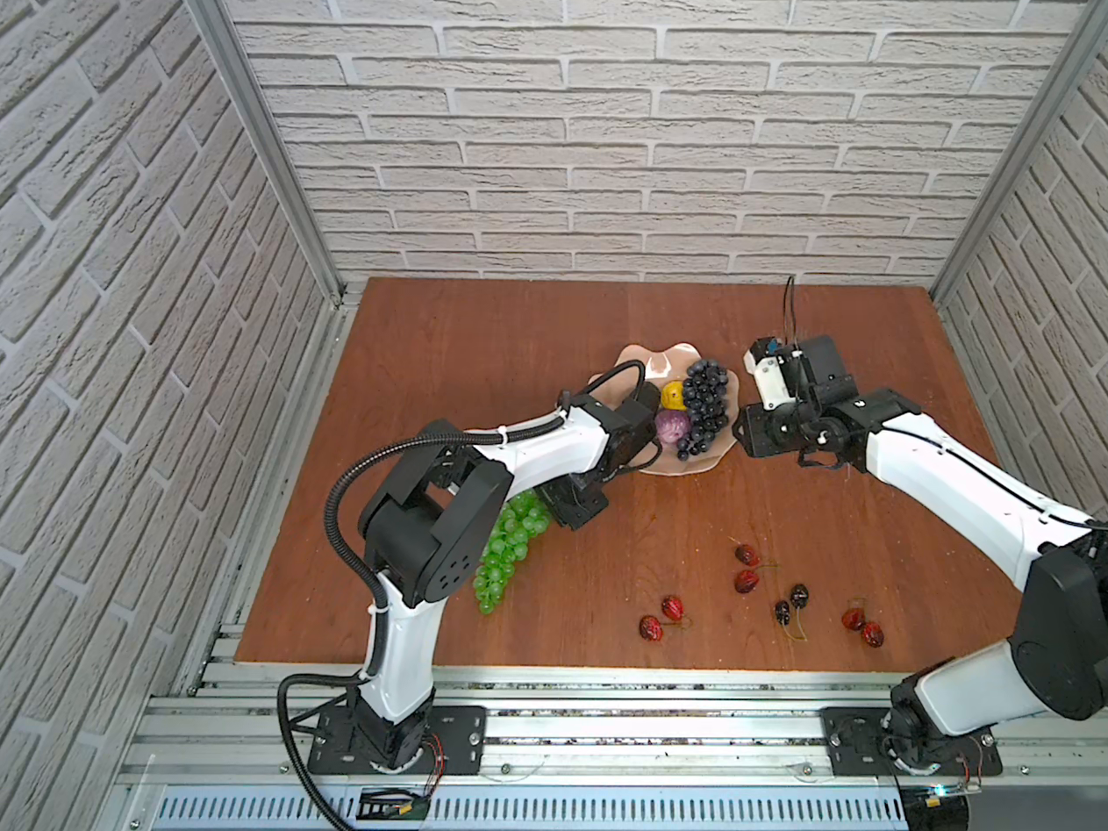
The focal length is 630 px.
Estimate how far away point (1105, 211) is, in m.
0.874
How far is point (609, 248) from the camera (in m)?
1.215
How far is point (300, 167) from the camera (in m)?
1.072
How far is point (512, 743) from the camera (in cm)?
76.2
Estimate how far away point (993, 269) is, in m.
1.135
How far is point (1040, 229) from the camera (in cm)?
101.2
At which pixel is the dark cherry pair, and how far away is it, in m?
(799, 594), 0.849 m
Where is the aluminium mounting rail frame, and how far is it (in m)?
(569, 749), 0.761 m
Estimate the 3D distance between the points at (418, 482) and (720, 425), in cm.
55.2
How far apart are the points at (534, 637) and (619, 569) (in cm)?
14.5
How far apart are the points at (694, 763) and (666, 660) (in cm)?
11.7
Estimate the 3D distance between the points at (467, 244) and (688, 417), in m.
0.544
